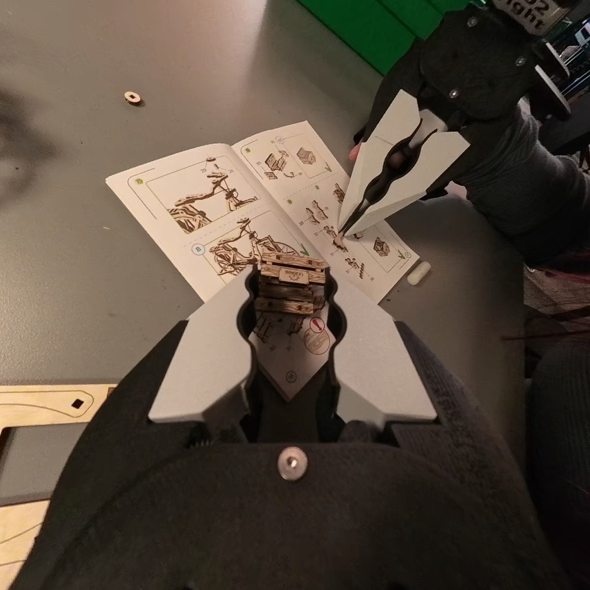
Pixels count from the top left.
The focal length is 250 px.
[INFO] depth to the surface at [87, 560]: 3.9 cm
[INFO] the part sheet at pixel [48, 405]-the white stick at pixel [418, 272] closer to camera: the part sheet
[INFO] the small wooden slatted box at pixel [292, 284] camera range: 13.6 cm
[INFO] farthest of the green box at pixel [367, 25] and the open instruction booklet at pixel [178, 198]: the green box
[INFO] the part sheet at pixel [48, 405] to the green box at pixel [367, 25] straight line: 47.1 cm
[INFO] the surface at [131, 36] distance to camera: 18.9 cm
